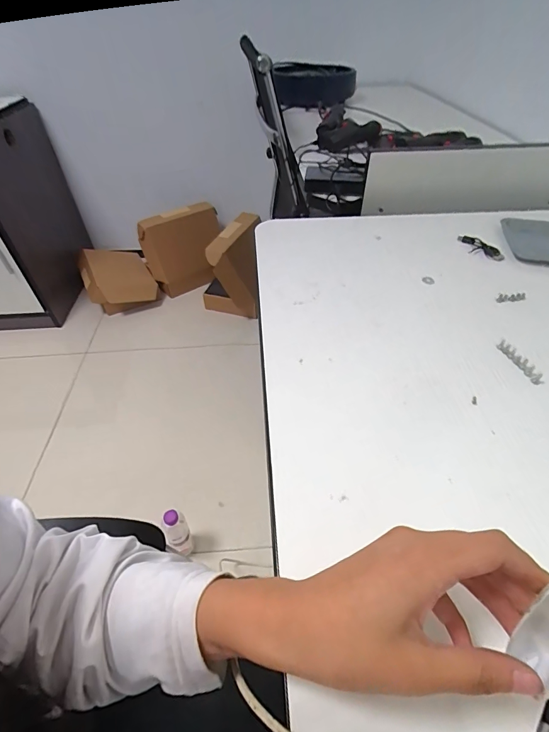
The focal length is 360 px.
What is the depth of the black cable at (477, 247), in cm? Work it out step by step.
Edge pixels: (457, 237), (503, 257)
Actual size ~ 7.4 cm
Size in the image = sqrt((503 - 457)**2 + (257 - 237)**2) = 50 px
Distance from the camera = focal length * actual size / size in the image = 360 * 7.4 / 50 = 53.3 cm
